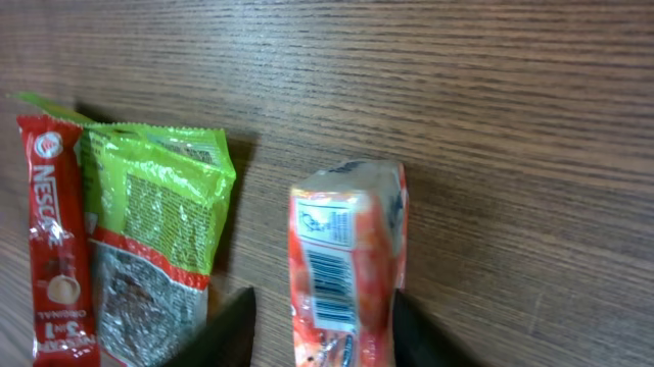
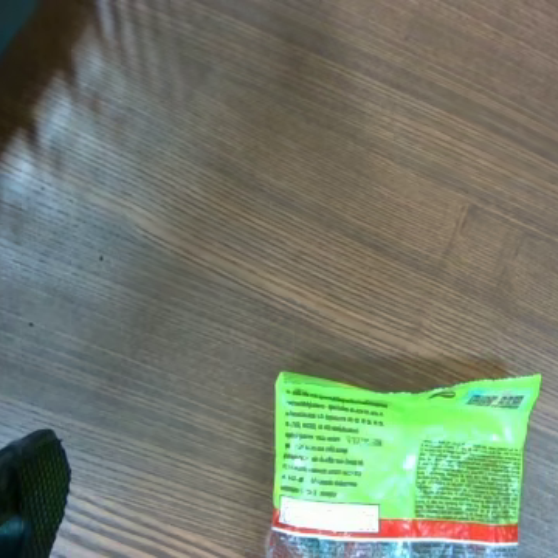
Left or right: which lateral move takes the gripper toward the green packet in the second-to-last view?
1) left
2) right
1
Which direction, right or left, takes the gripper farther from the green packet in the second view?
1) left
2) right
1
